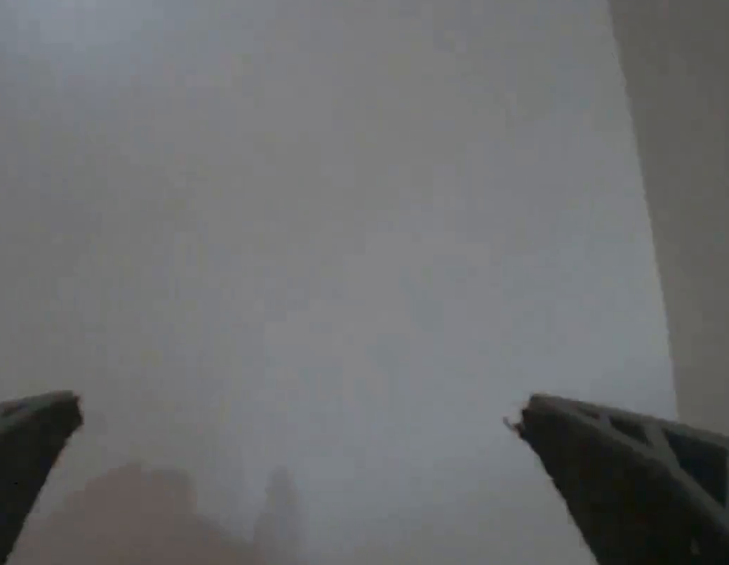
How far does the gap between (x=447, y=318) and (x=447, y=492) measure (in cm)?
12.7

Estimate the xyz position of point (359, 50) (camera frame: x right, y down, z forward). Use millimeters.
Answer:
(-2, -145, 417)

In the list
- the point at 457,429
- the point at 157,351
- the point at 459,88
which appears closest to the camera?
the point at 157,351

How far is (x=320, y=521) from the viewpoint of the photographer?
1.522 feet

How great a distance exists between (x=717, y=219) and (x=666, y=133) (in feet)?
0.23

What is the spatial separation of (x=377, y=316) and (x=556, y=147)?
17.6cm

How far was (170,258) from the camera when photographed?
39.6 centimetres

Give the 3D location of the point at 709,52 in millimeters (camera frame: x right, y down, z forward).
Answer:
(222, -143, 420)

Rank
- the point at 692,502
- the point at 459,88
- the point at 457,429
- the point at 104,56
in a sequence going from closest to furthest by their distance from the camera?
1. the point at 692,502
2. the point at 104,56
3. the point at 459,88
4. the point at 457,429

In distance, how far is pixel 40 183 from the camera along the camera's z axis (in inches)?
14.19

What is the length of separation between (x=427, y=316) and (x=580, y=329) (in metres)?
0.13

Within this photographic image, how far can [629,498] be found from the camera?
3.44 inches

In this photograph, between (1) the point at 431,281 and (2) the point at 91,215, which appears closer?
(2) the point at 91,215

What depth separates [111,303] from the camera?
1.270ft

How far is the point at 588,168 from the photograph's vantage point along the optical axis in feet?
1.63

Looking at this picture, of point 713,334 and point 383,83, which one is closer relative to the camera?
point 383,83

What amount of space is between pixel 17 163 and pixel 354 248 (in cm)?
20.9

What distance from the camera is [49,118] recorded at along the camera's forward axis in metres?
0.36

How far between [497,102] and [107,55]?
256mm

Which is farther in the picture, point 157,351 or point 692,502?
point 157,351

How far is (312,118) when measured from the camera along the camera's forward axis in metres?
0.41

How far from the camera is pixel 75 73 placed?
357mm

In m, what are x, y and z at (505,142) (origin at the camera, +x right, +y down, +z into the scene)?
(0.098, -0.095, 0.467)
